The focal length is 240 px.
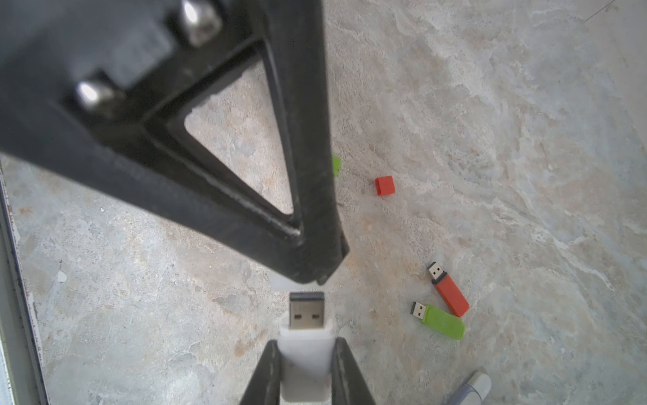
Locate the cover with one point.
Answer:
(280, 283)

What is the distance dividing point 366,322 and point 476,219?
0.16 meters

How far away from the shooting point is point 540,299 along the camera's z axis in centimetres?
28.2

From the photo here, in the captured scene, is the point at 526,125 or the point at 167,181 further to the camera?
the point at 526,125

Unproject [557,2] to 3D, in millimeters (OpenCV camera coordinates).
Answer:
(325, -260, 377)

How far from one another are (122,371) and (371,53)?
37.2 centimetres

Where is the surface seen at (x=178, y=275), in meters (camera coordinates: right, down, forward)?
(-0.124, 0.058, 0.195)

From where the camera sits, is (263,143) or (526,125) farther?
(526,125)

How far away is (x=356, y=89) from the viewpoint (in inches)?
10.89

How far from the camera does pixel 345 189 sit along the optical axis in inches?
9.83

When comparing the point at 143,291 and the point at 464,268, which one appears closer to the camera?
the point at 143,291

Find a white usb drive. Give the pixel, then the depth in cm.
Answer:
(306,371), 8.4 cm

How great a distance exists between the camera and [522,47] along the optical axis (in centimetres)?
34.6

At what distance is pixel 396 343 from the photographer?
0.23 meters

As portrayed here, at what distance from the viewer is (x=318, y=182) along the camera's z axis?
2.38 inches

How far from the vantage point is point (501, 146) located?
0.31 m

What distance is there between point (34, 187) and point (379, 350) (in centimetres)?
32.4

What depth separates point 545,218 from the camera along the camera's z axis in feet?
1.00

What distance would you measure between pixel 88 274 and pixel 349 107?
27.9 cm
